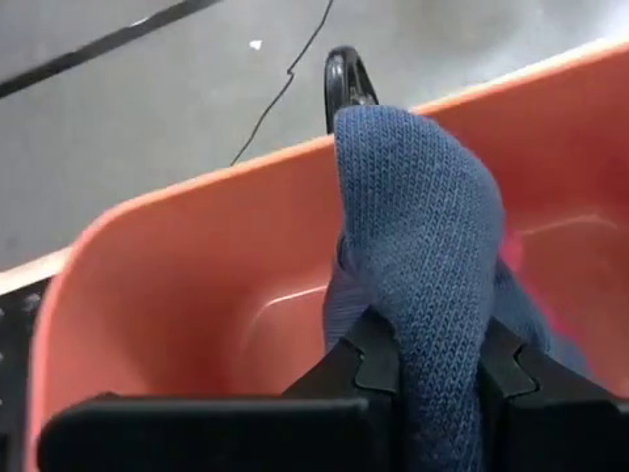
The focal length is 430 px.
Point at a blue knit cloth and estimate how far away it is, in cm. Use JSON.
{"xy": [416, 236], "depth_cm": 8.2}
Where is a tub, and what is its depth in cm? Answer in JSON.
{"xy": [168, 281], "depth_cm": 15.2}
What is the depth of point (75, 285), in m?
0.127
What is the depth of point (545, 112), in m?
0.117
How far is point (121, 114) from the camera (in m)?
1.480
